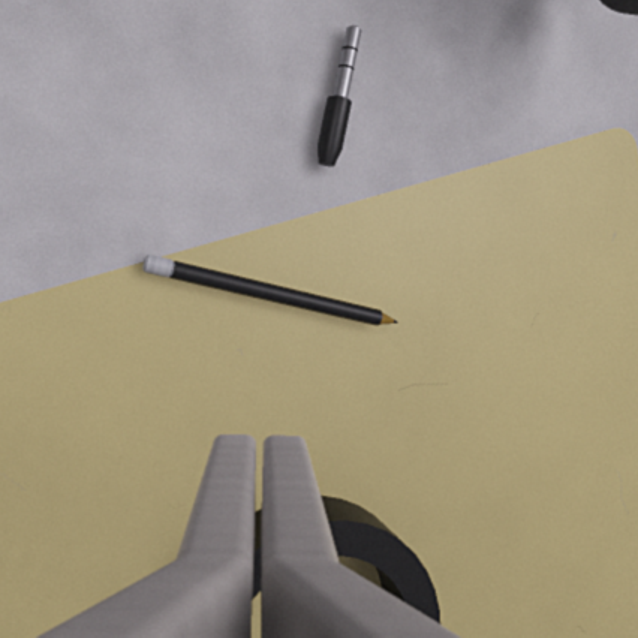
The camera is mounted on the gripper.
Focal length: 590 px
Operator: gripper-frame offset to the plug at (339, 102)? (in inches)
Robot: 1.2 inches right, 2.8 inches up, 6.1 inches forward
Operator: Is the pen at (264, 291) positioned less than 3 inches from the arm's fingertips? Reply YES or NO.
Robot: NO
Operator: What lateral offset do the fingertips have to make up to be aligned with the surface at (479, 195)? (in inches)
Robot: 3.8 inches right
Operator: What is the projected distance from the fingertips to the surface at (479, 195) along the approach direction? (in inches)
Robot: 7.1 inches
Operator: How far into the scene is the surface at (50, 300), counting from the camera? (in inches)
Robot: 8.4 inches
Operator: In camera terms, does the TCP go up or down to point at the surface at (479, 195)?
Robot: up
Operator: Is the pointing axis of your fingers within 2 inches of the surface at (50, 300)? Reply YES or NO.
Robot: NO
